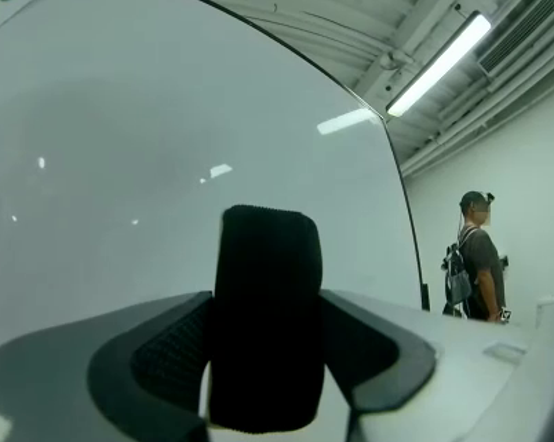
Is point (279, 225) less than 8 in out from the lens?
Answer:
yes
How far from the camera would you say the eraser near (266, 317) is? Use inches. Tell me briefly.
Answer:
Looks like 3 in.
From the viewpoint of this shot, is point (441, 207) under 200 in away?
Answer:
yes
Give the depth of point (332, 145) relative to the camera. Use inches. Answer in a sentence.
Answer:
The depth is 14 in.
